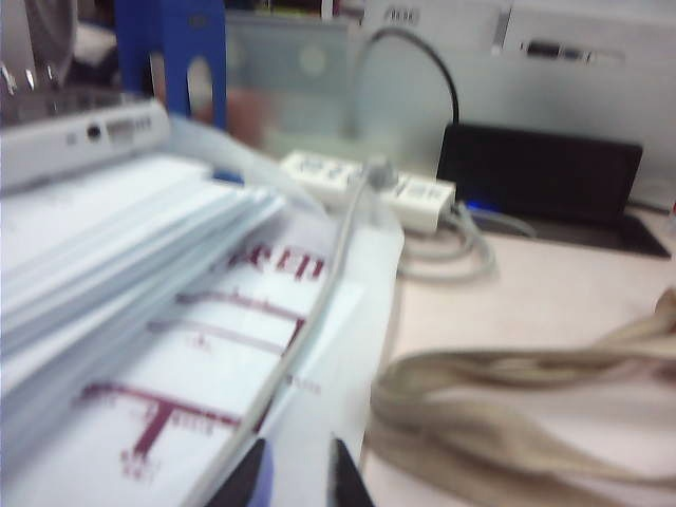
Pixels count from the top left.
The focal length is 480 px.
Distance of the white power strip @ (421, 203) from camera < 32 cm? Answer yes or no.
No

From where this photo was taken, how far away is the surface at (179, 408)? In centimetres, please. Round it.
25 cm

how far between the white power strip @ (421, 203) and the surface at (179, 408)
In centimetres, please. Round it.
30 cm

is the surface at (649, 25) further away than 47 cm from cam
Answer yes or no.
Yes

